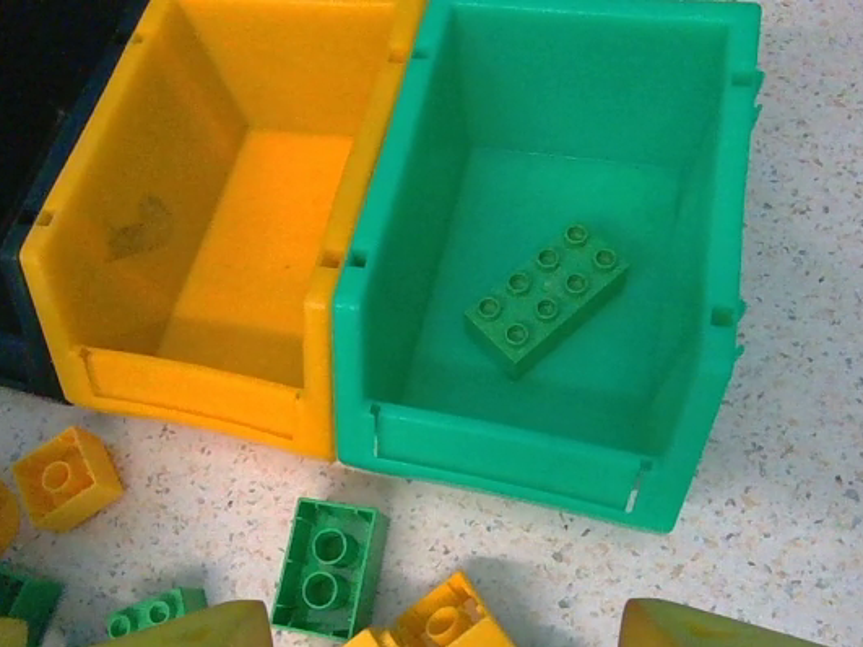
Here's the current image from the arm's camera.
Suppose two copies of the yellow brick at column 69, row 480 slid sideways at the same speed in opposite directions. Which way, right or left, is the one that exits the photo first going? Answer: left
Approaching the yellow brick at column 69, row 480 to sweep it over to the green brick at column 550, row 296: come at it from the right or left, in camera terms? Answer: left
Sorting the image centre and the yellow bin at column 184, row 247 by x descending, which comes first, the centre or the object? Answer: the centre
